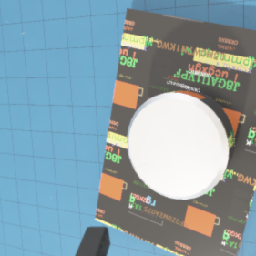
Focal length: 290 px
nearer item, pixel column 117, row 99 vs the book seen at column 214, row 73 = the book seen at column 214, row 73
the can seen at column 181, row 143 camera distance = 217 millimetres
pixel column 135, row 205 camera range = 292 millimetres
